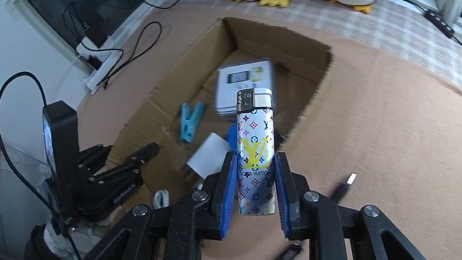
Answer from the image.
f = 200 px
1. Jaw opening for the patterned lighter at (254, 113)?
0.021 metres
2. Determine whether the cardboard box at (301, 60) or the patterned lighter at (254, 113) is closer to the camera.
the patterned lighter
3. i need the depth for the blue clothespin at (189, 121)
0.246 metres
